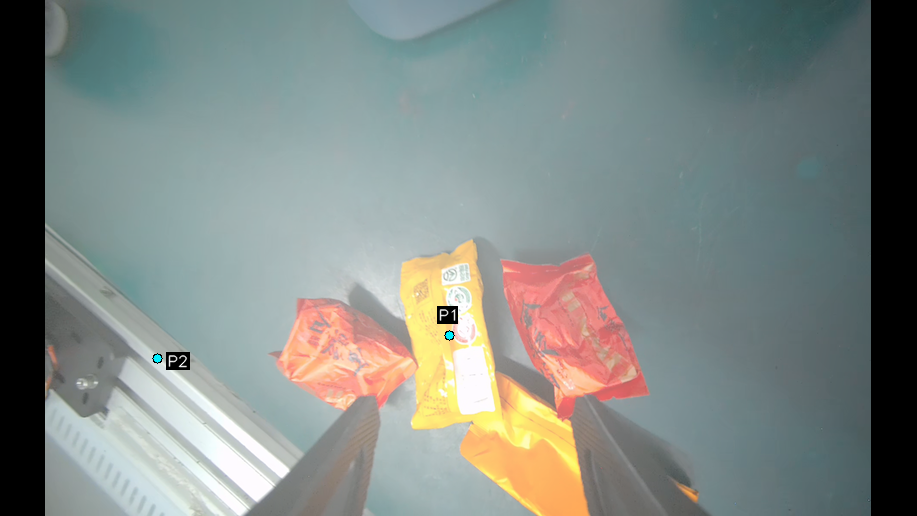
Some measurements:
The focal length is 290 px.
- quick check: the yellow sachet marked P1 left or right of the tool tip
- left
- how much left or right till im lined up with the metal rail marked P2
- 26.5 centimeters left
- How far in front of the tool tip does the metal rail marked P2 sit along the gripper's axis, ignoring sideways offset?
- 12.0 centimeters
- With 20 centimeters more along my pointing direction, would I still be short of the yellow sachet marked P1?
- no
